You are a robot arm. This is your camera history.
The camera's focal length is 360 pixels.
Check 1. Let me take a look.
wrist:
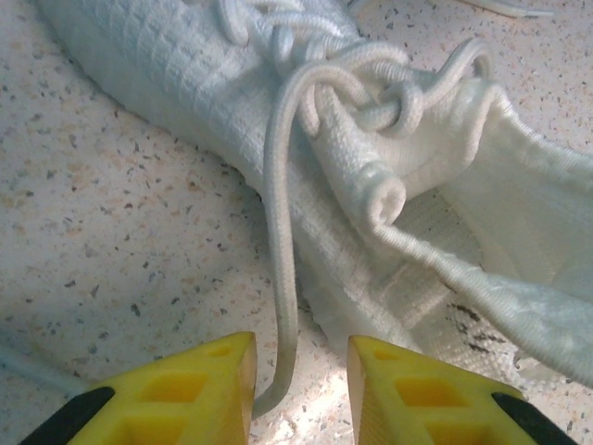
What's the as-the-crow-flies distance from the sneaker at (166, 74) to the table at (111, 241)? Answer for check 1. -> Close to 5.8 cm.
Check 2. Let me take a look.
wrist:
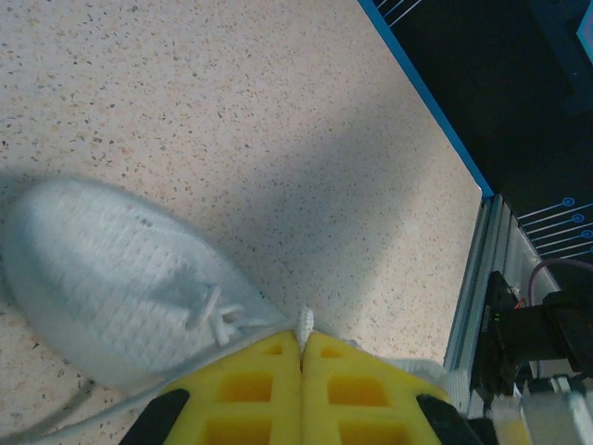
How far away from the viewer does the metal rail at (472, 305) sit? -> Around 45.9 cm.
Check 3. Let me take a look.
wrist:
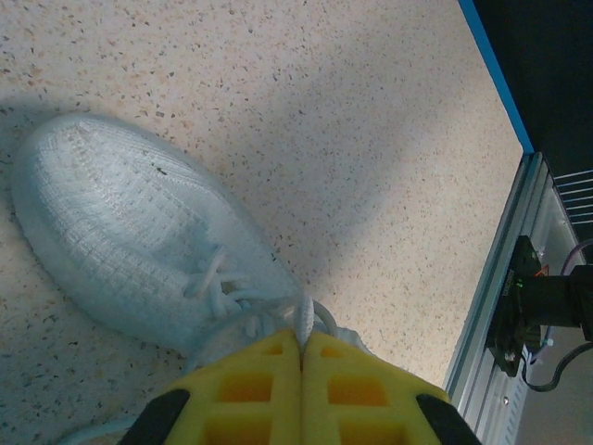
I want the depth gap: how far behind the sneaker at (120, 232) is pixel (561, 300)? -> By about 25.9 cm.
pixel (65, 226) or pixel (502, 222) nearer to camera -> Pixel (65, 226) is closer to the camera.
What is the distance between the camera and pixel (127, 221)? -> The camera is 16.6 cm from pixel (127, 221).
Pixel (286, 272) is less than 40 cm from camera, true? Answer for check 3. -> Yes
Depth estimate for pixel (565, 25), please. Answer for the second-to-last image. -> The camera is 51.1 cm from pixel (565, 25).
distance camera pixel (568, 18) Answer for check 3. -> I'd say 51.5 cm.
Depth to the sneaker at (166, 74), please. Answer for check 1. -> Looks like 10.5 cm.
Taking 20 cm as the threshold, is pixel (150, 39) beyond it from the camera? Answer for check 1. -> No
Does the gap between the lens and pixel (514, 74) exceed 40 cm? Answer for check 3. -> Yes
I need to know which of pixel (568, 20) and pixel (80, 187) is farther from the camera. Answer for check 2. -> That would be pixel (568, 20).
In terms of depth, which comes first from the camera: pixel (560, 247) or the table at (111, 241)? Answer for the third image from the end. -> It looks like pixel (560, 247) is nearer.
